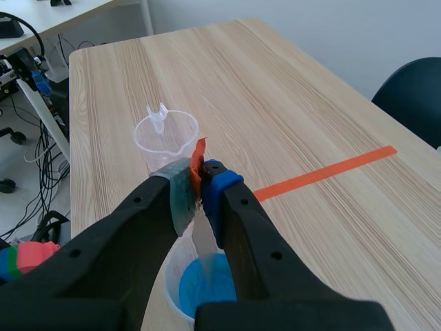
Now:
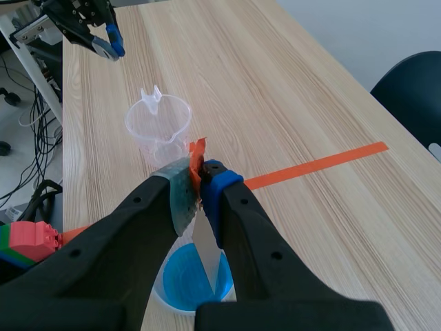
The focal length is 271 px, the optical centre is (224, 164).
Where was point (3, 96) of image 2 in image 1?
[9, 135]
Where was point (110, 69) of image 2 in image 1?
[115, 95]
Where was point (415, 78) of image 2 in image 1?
[414, 85]
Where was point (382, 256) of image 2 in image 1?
[407, 259]
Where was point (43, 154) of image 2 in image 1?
[48, 188]
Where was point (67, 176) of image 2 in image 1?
[75, 196]
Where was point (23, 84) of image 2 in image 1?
[29, 120]
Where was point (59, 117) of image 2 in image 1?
[64, 150]
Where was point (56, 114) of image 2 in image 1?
[62, 148]
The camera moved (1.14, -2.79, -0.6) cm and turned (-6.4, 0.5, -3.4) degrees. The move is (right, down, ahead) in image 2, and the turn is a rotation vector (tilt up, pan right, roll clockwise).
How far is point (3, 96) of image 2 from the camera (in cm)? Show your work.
Same point in image 1: (9, 135)
Lens distortion: too large to triangulate
Depth: about 163.6 cm
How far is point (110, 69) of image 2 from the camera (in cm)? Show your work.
Same point in image 1: (115, 95)
Lens distortion: small
With the camera's turn undone = (115, 95) rotated by (6.4, -0.5, 3.4) degrees = (113, 55)
Parallax in y = 55 - 69 = -14 px
Pixels from centre = 55 - 164 = -109 px
Depth = (focal length * move down - pixels from centre * move ahead) / parallax = (271 * (-2.79) - (-109) * (-0.6)) / (-14) = (-756.09 - 65.4) / (-14) = -821.49 / (-14) = 58.7 cm
